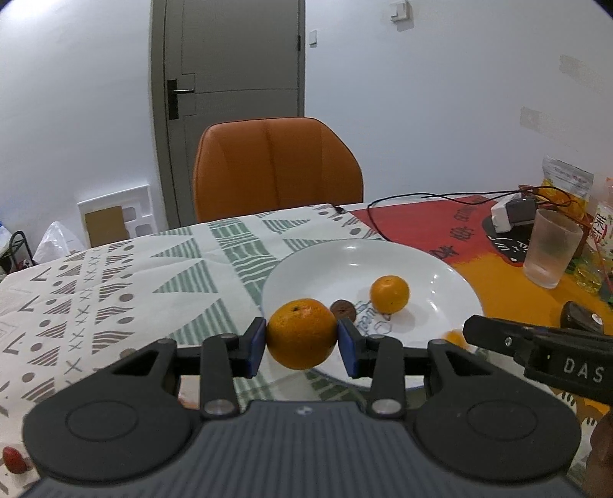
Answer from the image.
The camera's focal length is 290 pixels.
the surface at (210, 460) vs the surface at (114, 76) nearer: surface at (210, 460)
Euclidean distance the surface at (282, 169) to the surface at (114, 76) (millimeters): 1199
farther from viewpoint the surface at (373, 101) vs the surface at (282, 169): surface at (373, 101)
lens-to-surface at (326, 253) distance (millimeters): 316
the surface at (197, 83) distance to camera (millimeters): 1250
